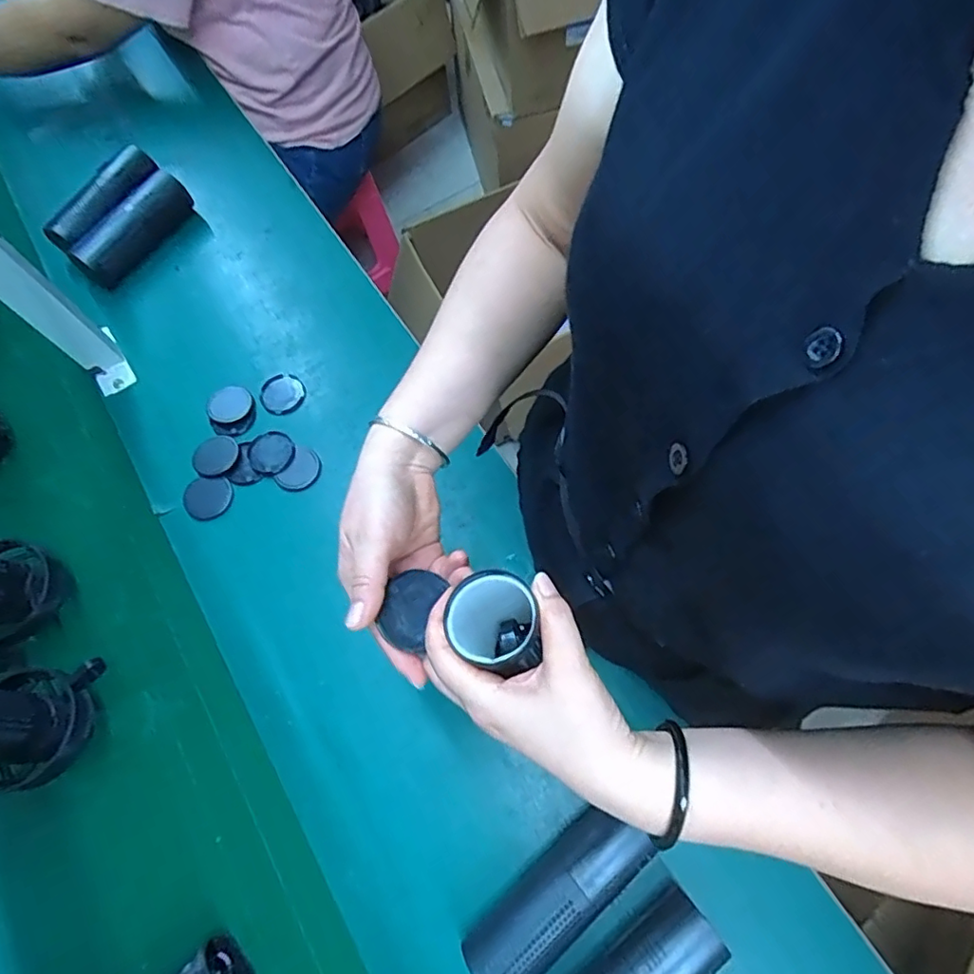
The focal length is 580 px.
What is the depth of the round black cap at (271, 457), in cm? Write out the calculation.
Edges: (247, 454), (295, 454)
Actual size ≈ 5.3 cm
Size in pixels = 295 - 247 = 48 px
Depth = focal length × actual size / size in pixels = 580 × 5.3 / 48 = 64.0 cm
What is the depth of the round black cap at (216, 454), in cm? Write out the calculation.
Edges: (192, 455), (239, 455)
Actual size ≈ 5.2 cm
Size in pixels = 239 - 192 = 47 px
Depth = focal length × actual size / size in pixels = 580 × 5.2 / 47 = 64.2 cm
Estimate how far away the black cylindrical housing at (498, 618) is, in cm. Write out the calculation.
Edges: (503, 570), (503, 678)
Actual size ≈ 6.4 cm
Size in pixels = 678 - 570 = 108 px
Depth = focal length × actual size / size in pixels = 580 × 6.4 / 108 = 34.4 cm
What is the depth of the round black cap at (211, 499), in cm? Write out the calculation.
Edges: (182, 499), (232, 499)
Actual size ≈ 5.4 cm
Size in pixels = 232 - 182 = 50 px
Depth = focal length × actual size / size in pixels = 580 × 5.4 / 50 = 62.6 cm
